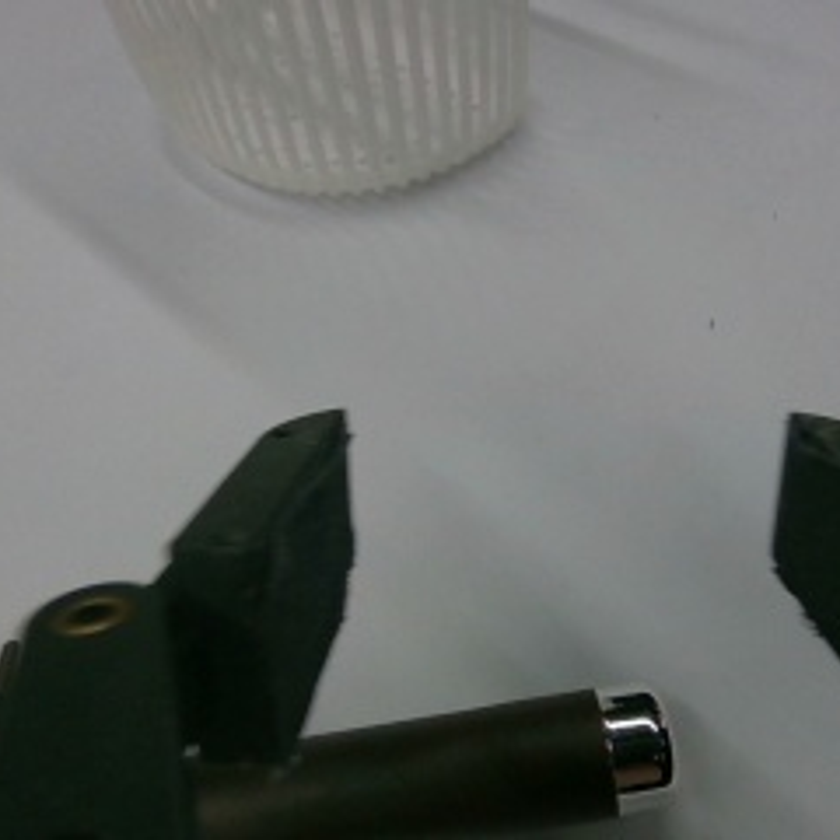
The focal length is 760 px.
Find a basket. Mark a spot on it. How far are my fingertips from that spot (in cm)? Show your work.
Where the fingertips would meet: pixel (558, 477), depth ≈ 11.2 cm
Basket: pixel (337, 89), depth ≈ 18.8 cm
Forward = object depth - fingertip depth = 18.8 - 11.2 = 7.6 cm
Right of the fingertips ≈ -4.9 cm
Down from the fingertips ≈ -9.1 cm
Straight-line distance = √(forward² + right² + down²) = √(7.6² + (-4.9)² + (-9.1)²) = 12.8 cm
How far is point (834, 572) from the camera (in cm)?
8.8
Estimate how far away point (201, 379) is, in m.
0.18
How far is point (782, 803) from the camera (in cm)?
12.5
